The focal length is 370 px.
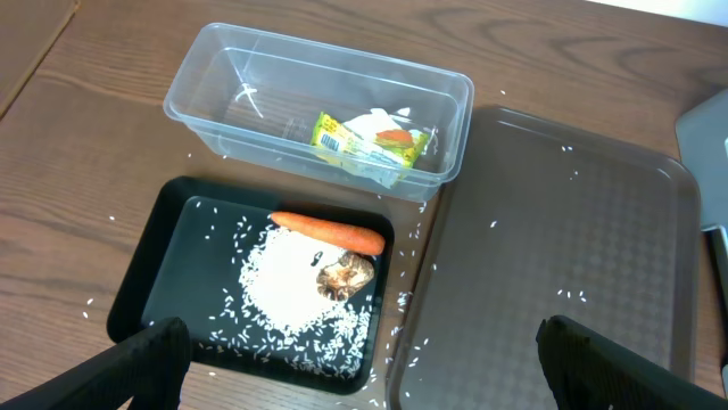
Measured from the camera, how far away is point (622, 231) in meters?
0.443

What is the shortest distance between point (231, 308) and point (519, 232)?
0.344m

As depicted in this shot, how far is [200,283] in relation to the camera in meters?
0.417

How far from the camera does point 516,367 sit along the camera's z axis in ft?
1.287

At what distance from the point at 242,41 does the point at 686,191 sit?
576 mm

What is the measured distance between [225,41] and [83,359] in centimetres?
38.7

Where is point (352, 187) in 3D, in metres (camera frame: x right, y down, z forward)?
(-0.018, -0.022, 0.459)

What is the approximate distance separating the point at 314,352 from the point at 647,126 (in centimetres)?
52.2

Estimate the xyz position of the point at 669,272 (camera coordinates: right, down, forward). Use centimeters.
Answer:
(35.4, 7.9, 42.7)

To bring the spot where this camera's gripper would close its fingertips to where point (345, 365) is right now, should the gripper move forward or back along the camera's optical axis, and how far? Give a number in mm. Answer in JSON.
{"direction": "forward", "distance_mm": 296}

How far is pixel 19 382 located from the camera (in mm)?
384

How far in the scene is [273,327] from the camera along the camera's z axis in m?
0.402

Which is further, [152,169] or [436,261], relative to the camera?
[152,169]

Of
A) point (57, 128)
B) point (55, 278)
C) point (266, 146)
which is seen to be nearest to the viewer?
point (266, 146)

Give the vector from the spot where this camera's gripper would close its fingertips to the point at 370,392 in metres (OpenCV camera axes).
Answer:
(0.005, 0.161, 0.288)

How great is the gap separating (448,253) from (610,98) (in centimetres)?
33.0

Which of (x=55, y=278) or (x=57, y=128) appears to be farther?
(x=57, y=128)

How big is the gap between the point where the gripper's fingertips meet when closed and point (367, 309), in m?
0.323

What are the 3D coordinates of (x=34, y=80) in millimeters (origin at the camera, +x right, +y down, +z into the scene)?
(-465, -175, 512)

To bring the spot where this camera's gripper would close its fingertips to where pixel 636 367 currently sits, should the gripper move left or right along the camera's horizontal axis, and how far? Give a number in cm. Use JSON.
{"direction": "right", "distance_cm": 5.0}

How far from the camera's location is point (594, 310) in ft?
1.352

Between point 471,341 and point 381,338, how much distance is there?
9.8 centimetres

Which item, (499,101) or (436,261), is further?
(499,101)

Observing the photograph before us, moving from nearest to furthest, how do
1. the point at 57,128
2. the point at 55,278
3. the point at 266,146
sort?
the point at 266,146, the point at 55,278, the point at 57,128

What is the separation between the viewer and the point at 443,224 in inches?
17.48

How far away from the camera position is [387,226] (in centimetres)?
43.7

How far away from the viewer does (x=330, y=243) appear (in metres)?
0.420
